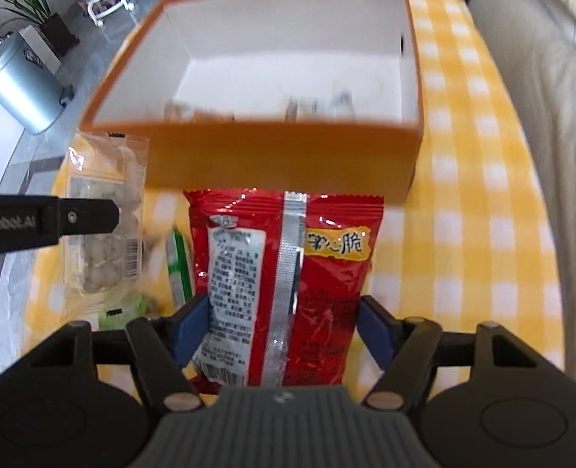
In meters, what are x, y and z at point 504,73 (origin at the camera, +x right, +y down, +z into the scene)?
(0.413, -0.301, 0.509)

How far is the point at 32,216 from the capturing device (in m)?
0.158

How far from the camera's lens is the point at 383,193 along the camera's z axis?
0.947 ft

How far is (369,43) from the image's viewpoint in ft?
1.204

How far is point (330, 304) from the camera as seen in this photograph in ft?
0.447

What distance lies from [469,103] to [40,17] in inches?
76.38

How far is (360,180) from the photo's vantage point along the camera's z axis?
275mm

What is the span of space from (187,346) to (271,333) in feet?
0.125

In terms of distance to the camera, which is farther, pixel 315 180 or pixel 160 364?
pixel 315 180

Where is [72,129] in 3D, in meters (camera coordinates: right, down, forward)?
(-0.813, -0.386, 1.077)

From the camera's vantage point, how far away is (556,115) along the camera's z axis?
15.14 inches

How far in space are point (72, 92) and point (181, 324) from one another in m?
1.500

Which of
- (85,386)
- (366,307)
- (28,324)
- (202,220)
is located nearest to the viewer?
(85,386)

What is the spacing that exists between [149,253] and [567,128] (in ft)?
1.904

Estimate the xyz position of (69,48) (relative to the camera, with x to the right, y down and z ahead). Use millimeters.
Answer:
(-1166, -976, 1372)

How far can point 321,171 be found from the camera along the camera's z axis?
0.274m

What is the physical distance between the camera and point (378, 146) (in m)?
0.230

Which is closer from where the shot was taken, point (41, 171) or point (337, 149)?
point (337, 149)

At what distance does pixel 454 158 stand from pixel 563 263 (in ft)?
0.812

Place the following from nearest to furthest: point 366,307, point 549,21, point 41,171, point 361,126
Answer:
1. point 366,307
2. point 361,126
3. point 549,21
4. point 41,171

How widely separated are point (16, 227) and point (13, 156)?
1.477 m

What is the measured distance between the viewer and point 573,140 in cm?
35.4

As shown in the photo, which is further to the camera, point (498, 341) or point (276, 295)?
point (276, 295)
